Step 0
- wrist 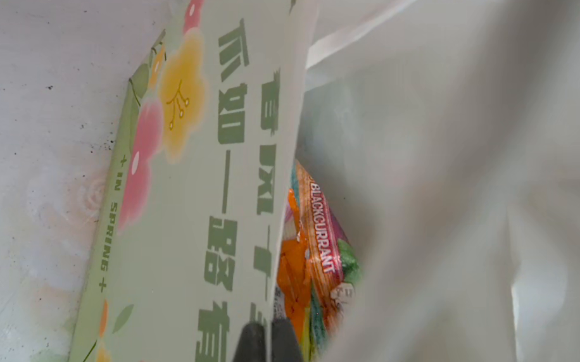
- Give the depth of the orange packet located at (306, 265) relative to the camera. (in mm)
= 194
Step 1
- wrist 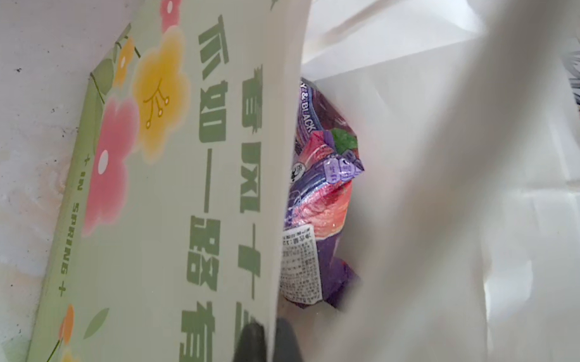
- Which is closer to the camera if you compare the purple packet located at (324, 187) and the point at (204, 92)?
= point at (204, 92)
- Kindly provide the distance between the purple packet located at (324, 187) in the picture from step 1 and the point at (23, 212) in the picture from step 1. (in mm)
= 200
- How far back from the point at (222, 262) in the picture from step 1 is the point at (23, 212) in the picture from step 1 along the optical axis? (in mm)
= 169
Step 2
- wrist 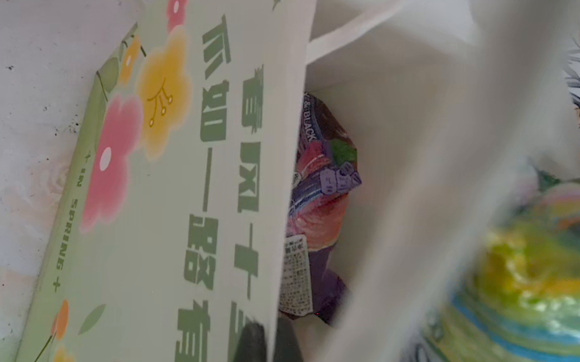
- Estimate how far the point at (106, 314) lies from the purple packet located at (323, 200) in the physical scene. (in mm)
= 114
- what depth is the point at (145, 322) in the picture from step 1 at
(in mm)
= 142
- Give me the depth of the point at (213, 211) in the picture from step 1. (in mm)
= 115
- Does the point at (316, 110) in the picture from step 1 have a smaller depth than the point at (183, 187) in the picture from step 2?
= No.
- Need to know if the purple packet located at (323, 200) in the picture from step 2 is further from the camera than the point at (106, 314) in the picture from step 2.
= Yes.
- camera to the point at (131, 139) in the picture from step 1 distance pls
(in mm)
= 180
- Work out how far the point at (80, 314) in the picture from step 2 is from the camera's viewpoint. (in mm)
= 197
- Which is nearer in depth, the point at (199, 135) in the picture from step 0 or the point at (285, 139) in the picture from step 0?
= point at (285, 139) in the picture from step 0
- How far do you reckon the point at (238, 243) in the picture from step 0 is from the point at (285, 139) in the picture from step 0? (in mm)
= 26
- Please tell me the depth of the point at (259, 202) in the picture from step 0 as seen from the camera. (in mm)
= 96
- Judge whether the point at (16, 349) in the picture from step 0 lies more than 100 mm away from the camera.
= Yes.
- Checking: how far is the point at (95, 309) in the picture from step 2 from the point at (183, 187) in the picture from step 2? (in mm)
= 79
